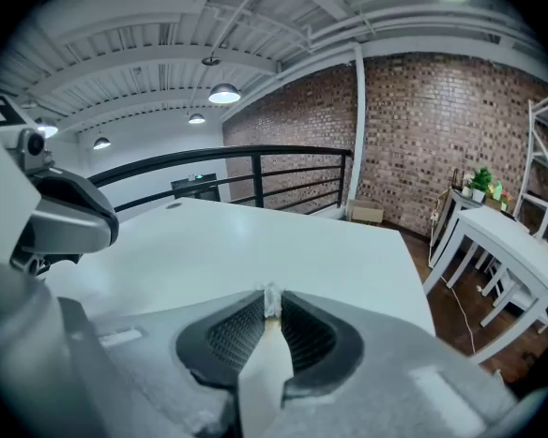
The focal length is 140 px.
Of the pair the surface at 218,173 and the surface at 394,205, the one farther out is the surface at 218,173.
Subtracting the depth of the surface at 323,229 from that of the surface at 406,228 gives 1.25 m.
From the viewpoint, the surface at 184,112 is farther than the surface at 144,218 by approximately 3.75 m.
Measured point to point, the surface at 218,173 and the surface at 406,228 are 6.72 m apart.
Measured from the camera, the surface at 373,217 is 1.59 m away.
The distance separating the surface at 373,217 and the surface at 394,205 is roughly 0.44 m.
